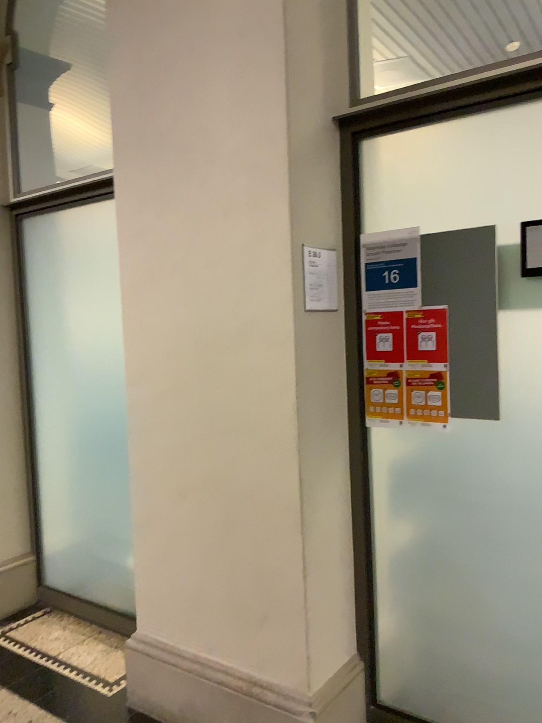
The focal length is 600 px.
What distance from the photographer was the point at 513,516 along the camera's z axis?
1.87 m

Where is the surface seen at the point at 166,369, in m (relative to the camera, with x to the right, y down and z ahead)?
(-0.38, 0.06, 2.23)

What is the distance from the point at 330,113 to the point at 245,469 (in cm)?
122

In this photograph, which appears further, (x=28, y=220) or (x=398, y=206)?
(x=28, y=220)

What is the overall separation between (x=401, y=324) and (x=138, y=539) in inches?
52.0

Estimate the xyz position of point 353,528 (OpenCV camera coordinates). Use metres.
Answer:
(0.30, 0.63, 2.17)

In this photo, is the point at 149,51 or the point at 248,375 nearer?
the point at 248,375

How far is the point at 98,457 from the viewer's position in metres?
3.05

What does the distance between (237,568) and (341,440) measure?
1.91 feet

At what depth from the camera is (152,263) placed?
7.34ft

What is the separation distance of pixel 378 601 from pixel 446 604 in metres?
0.26

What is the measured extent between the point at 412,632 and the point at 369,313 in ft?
3.68

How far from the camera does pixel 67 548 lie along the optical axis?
3.29 m

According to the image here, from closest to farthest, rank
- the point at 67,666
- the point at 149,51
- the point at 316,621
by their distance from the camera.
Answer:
the point at 316,621 → the point at 149,51 → the point at 67,666

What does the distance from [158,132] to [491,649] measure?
209 cm

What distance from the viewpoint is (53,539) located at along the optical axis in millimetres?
3398

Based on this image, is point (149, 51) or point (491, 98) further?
point (149, 51)

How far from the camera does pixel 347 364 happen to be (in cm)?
214

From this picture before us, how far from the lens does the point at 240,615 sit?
2.10 m

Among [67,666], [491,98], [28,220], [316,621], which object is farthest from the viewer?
[28,220]

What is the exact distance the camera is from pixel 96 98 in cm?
344

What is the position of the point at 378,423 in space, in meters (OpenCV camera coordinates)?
(0.38, 0.25, 2.12)

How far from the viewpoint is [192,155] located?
2100 mm
